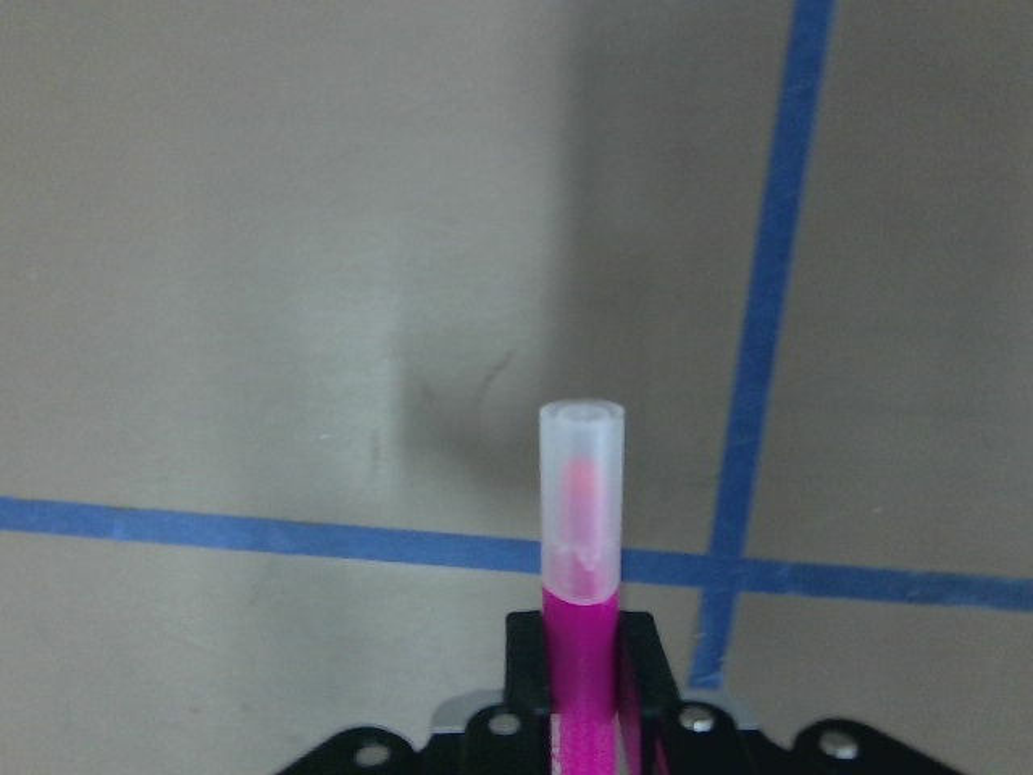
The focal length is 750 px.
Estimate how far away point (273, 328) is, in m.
0.20
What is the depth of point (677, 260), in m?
0.20
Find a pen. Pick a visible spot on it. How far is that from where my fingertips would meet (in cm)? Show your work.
Where the fingertips would meet: at (578, 659), depth ~ 16.0 cm
Pen: at (578, 431), depth ~ 13.7 cm
Forward = object depth - fingertip depth = 13.7 - 16.0 = -2.3 cm
Right of the fingertips ~ -0.2 cm
Down from the fingertips ~ -5.0 cm
Straight-line distance = sqrt(forward**2 + right**2 + down**2) = sqrt((-2.3)**2 + (-0.2)**2 + (-5.0)**2) = 5.5 cm
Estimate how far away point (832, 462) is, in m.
0.21
